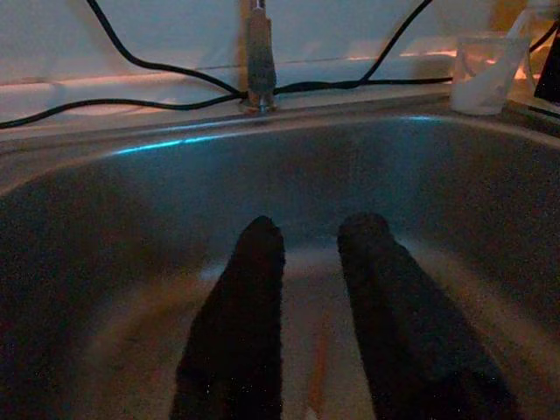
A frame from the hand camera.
point (531, 105) camera depth:
36.9 centimetres
sensor-to-point (164, 172) distance:
32.0 centimetres
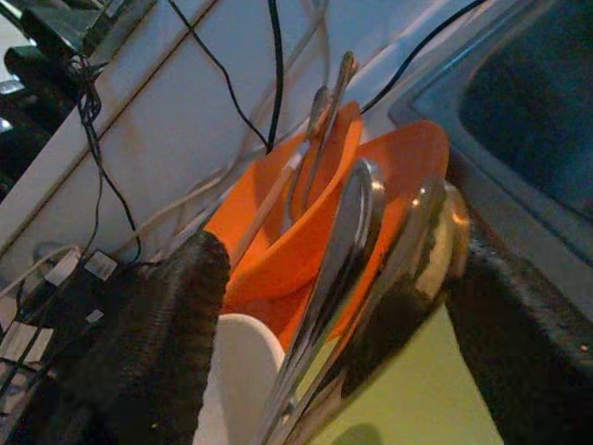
point (282, 263) camera depth:
20.3 centimetres
sensor-to-point (134, 300) distance:
7.1 centimetres
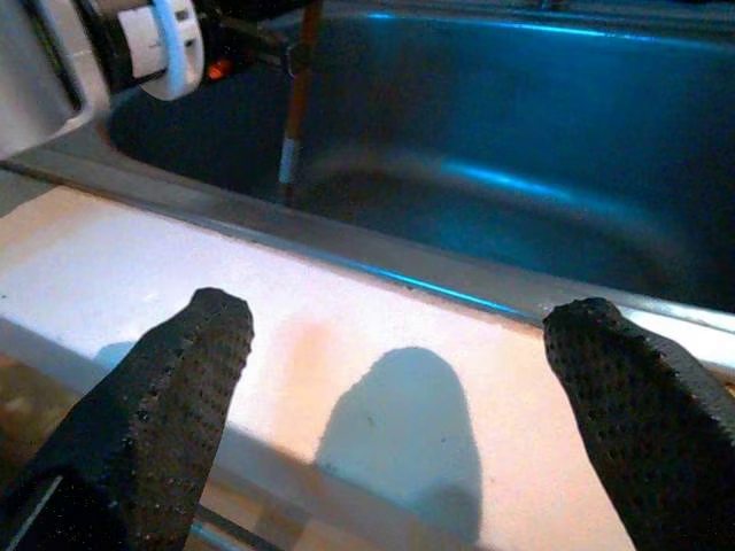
point (176, 421) camera depth:
6.8 centimetres
sensor-to-point (502, 356) distance:
13.1 centimetres
